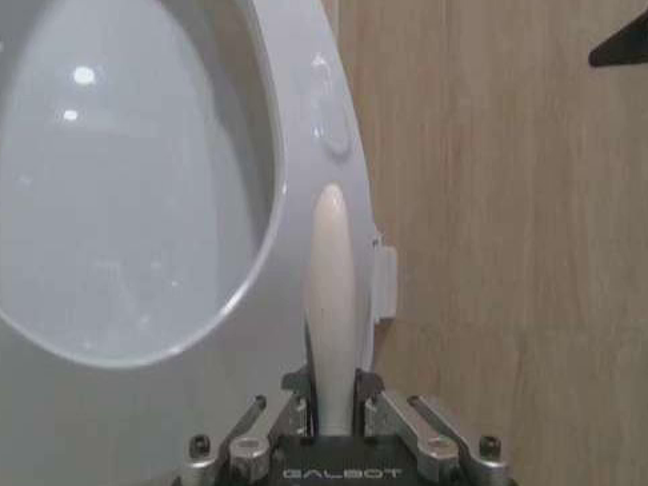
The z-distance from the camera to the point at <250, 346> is 29.1 centimeters.
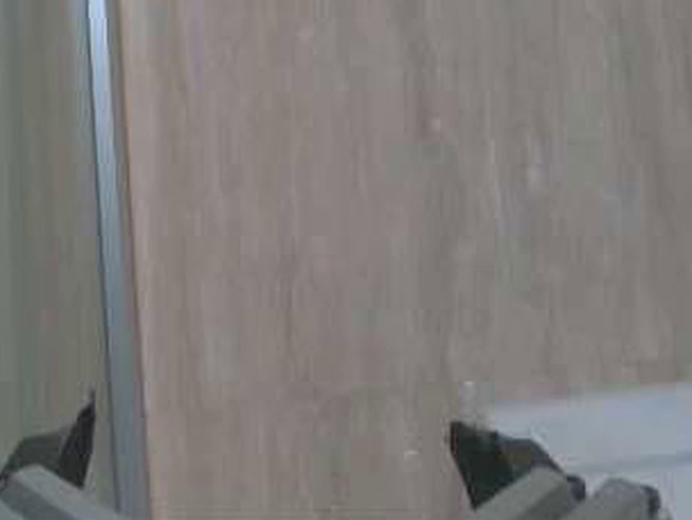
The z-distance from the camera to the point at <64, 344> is 75.2 centimeters.
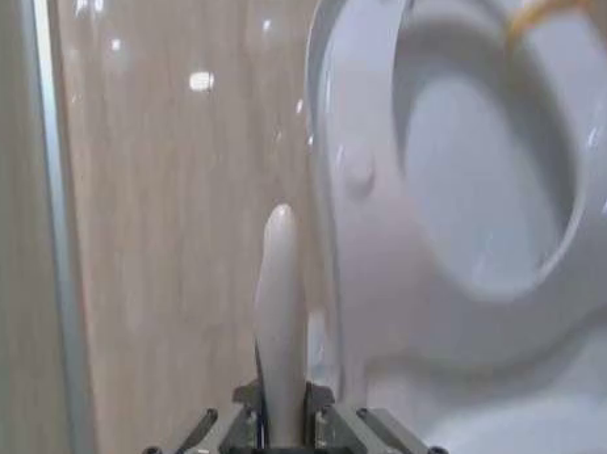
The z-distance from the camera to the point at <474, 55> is 60.1 centimeters.
